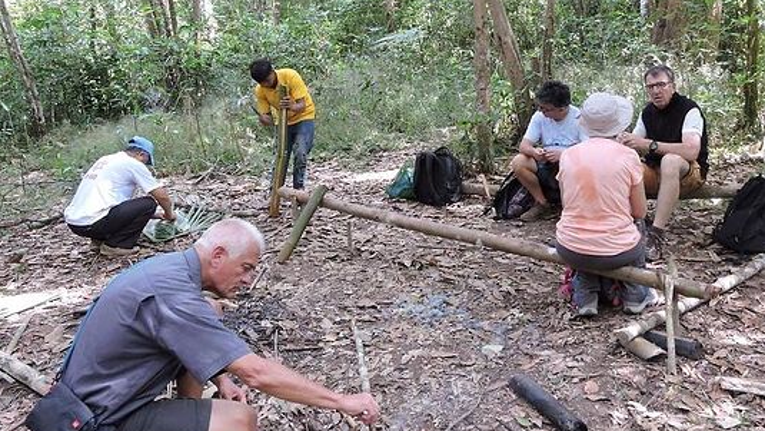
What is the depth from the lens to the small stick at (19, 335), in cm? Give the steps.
Opposite edges: (33, 313), (6, 353)
Physical span parallel to the image plane: about 32.8 cm
Span in the image = sqrt((33 - 6)^2 + (353 - 313)^2) = 48 px
Focal length: about 620 px
Distance from the camera = focal length * physical span / span in the image = 620 * 32.8 / 48 = 423.7 cm
